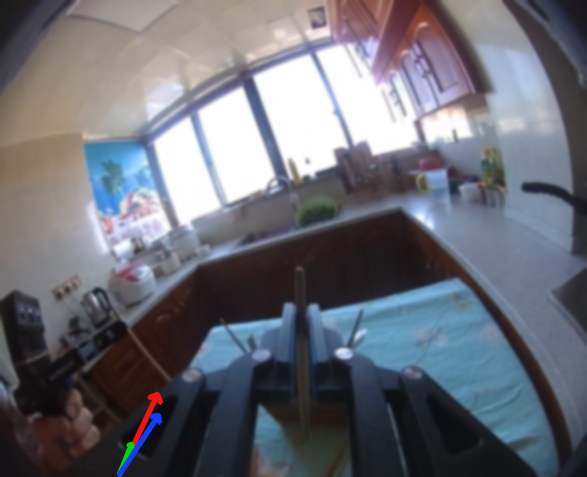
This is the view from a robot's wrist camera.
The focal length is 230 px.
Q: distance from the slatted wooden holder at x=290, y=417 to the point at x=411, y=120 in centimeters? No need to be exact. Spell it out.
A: one hundred fifty-three centimetres
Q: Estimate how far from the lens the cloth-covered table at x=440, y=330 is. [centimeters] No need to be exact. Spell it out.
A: thirty-eight centimetres
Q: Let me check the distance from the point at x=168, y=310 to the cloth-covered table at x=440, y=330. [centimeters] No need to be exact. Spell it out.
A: one hundred thirty-six centimetres
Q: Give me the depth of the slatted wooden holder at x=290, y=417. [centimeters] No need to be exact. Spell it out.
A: twenty-nine centimetres
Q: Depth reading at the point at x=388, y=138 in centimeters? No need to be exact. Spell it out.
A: one hundred sixty-three centimetres
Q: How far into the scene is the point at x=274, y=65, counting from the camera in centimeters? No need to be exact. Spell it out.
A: one hundred fifty-three centimetres
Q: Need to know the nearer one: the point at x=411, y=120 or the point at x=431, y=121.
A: the point at x=411, y=120
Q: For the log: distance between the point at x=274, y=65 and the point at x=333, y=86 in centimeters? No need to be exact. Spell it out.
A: fifty-nine centimetres
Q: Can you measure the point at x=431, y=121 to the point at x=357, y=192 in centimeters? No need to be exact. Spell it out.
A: eighty-seven centimetres
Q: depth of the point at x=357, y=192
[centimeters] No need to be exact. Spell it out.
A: one hundred fifty-four centimetres
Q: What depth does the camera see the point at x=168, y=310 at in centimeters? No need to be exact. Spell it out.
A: one hundred eighteen centimetres
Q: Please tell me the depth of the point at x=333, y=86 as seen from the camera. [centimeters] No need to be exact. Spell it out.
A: one hundred fifty-six centimetres
